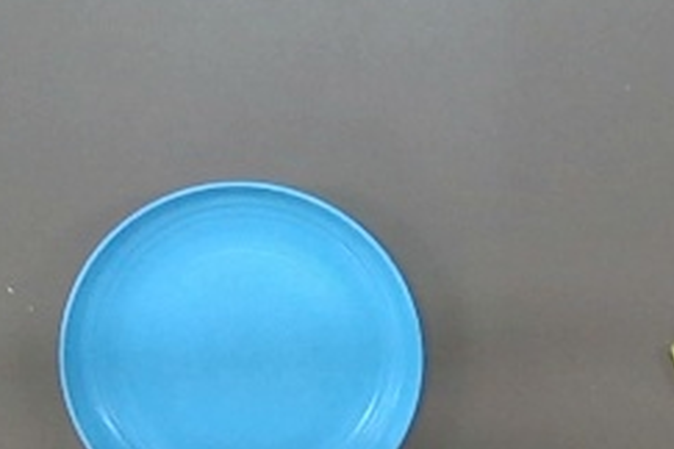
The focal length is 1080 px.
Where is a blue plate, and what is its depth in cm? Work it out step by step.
Pixel: (242, 342)
Endpoints: (62, 357), (420, 357)
Size in pixels = 420 - 62 = 358 px
True size ≈ 19.6 cm
Depth = focal length * true size / size in pixels = 1080 * 19.6 / 358 = 59.1 cm
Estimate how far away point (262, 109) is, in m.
0.589
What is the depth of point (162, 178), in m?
0.595
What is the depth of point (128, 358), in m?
0.603
